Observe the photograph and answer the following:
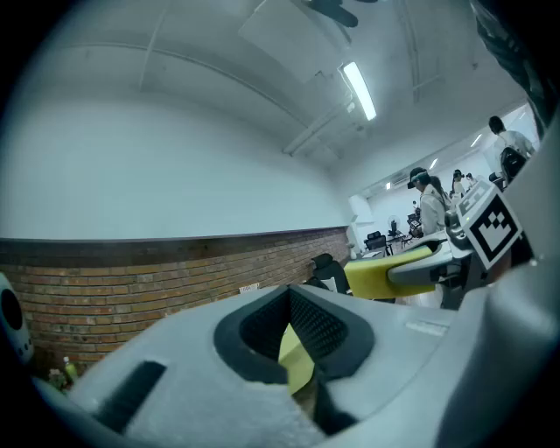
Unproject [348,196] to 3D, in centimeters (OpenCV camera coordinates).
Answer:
(157.5, -62.9, 299.1)

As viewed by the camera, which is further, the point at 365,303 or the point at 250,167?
the point at 250,167

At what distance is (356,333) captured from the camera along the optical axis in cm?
4.5

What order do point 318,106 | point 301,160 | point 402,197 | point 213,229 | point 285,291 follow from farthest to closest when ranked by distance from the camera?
point 402,197 > point 301,160 > point 318,106 > point 213,229 > point 285,291

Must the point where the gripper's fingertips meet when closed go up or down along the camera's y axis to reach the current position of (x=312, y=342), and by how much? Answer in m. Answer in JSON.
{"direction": "down", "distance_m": 0.032}

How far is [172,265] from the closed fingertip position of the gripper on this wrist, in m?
0.998

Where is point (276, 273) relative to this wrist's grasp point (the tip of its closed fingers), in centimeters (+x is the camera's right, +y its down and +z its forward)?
(-7.7, 46.8, 117.9)

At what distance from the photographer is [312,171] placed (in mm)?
2526

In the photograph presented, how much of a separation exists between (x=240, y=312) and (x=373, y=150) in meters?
3.567

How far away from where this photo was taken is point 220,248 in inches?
39.41

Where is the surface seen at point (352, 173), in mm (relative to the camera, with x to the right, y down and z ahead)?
(1649, -1175, 2877)

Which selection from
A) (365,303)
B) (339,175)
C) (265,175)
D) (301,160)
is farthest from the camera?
(339,175)

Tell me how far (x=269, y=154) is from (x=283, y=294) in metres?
1.882

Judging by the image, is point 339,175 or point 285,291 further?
point 339,175

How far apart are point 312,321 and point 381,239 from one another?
11.492 feet

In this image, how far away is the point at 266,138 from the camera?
178.8 cm

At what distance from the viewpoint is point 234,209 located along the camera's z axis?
3.456 feet

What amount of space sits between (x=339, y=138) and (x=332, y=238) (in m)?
2.210

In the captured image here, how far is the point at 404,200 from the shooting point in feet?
12.062

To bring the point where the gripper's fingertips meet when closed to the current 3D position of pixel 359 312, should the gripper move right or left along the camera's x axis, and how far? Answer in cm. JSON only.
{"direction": "right", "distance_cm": 3.5}

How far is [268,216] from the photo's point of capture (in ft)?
4.251

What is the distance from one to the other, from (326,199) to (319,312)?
8.623ft

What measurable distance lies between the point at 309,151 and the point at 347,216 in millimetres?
1742

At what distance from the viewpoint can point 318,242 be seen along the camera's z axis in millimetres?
2011

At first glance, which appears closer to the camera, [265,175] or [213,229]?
[213,229]

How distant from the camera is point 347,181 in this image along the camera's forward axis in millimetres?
2973

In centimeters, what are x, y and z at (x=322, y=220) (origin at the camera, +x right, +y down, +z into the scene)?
(62.1, -3.5, 207.4)
